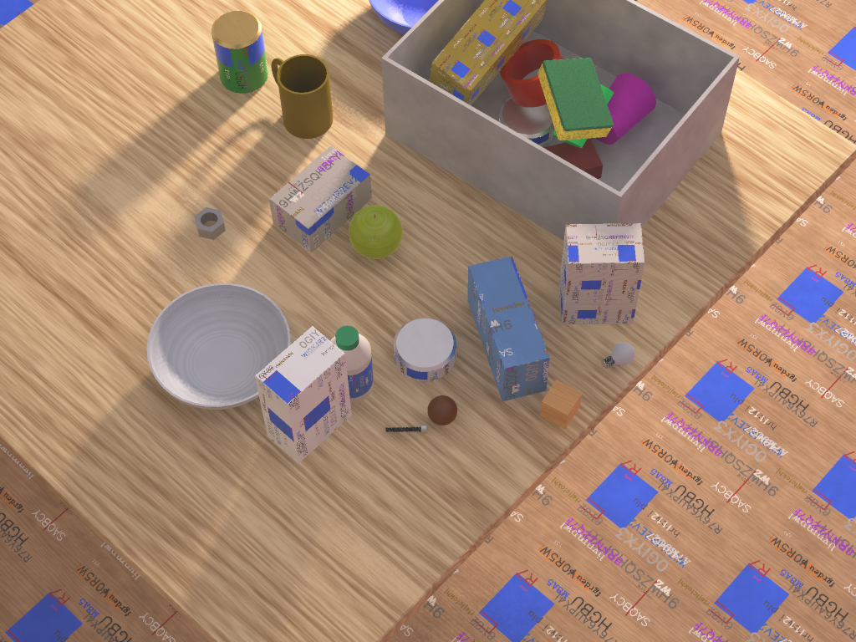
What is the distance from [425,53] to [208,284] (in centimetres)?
47.6

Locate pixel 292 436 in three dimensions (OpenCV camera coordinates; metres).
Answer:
(-0.171, 0.147, 1.995)

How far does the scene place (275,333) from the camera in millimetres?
2136

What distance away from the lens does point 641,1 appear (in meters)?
3.560

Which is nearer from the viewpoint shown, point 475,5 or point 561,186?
point 561,186

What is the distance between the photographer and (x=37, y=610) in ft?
9.250

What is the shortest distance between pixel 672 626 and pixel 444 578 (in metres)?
0.928

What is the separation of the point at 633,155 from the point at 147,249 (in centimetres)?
72.0

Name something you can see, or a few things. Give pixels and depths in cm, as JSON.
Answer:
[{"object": "box", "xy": [600, 273], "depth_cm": 205.7}, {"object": "can", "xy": [425, 349], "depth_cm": 210.9}]

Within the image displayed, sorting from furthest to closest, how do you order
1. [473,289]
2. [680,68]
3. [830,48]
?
[830,48]
[680,68]
[473,289]

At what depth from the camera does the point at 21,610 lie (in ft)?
9.251

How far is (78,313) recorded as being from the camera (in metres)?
2.184

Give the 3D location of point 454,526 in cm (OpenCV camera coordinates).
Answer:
(3.4, 26.3, 201.3)

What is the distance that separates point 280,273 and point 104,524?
17.11 inches

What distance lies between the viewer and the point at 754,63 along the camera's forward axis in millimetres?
3463

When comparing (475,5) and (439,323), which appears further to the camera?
(475,5)

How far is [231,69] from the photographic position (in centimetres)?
233.6

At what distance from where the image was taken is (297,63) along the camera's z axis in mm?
2299
